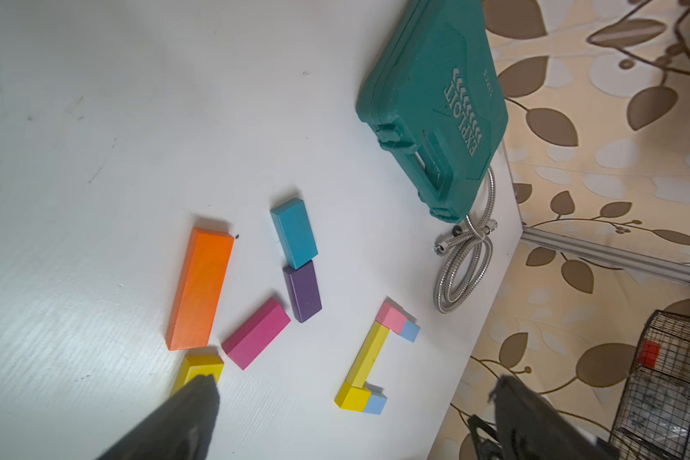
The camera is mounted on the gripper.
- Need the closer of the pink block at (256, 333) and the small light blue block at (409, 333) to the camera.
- The pink block.
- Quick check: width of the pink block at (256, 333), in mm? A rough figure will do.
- 31mm.
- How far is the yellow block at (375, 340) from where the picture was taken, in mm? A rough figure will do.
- 413mm.
